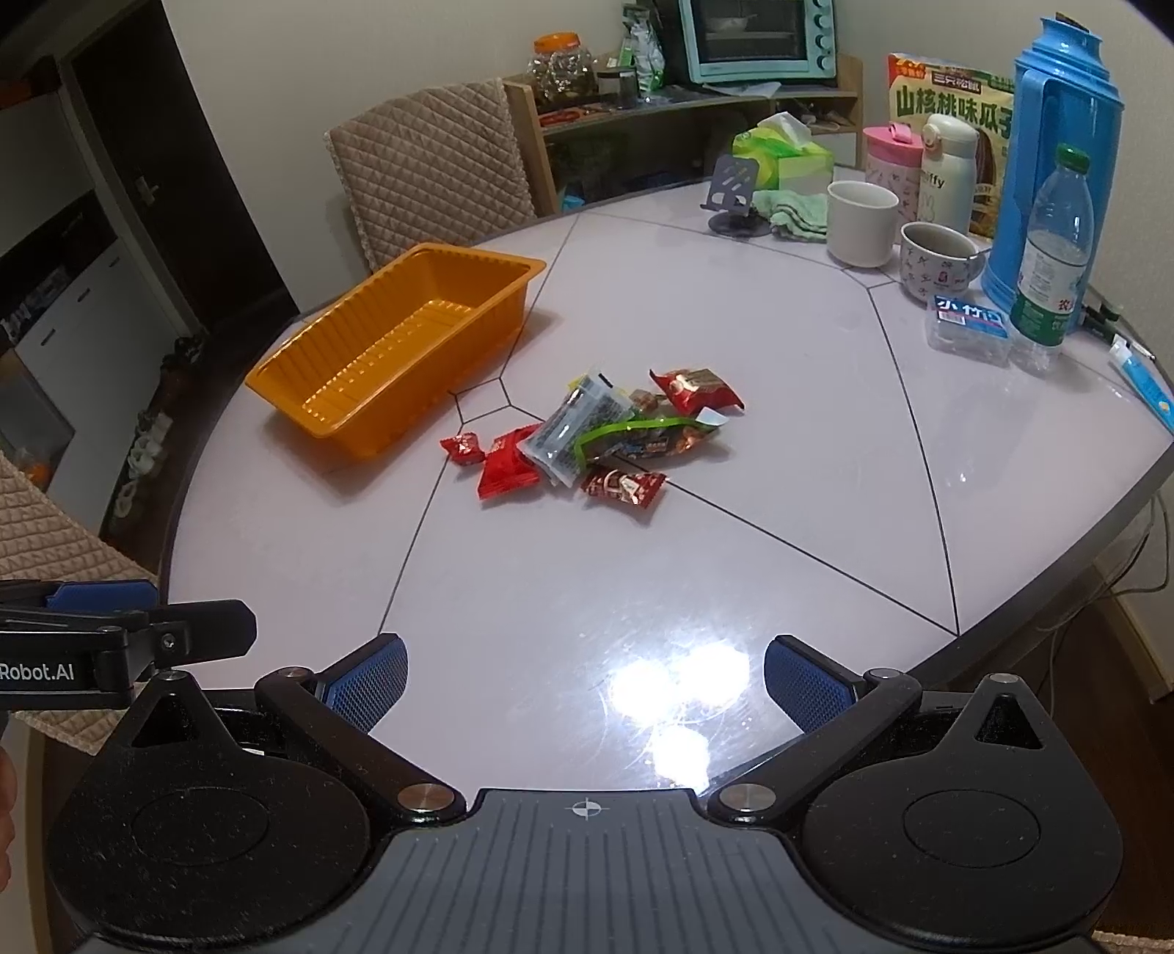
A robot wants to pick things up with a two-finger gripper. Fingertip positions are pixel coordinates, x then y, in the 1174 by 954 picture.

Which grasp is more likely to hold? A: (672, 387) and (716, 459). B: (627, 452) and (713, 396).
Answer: A

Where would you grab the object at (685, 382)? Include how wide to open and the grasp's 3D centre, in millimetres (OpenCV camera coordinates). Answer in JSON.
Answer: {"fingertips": [[652, 388], [693, 463]], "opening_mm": 89, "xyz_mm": [65, -64, 416]}

